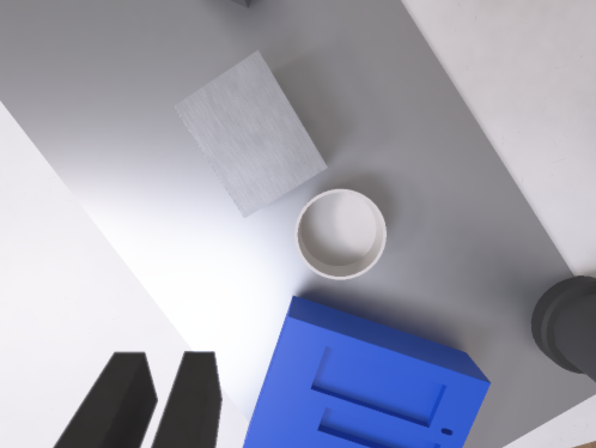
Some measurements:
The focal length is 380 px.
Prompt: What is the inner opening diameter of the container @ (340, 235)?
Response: 0.073 m

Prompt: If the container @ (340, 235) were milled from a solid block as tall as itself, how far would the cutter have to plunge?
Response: 0.032 m

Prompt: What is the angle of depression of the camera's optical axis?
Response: 82 degrees

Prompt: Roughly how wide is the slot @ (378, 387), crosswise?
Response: 0.042 m

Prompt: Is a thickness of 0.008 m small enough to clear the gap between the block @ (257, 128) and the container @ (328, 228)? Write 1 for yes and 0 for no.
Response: 1

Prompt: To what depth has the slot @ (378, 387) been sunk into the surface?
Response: 0.007 m

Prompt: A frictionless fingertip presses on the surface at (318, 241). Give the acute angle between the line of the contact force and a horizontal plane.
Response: 90 degrees

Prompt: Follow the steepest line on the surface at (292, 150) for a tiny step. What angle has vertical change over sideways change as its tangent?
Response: 0 degrees

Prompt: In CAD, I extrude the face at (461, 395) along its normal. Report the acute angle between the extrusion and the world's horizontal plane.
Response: 90 degrees

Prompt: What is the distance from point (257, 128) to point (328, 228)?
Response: 0.116 m

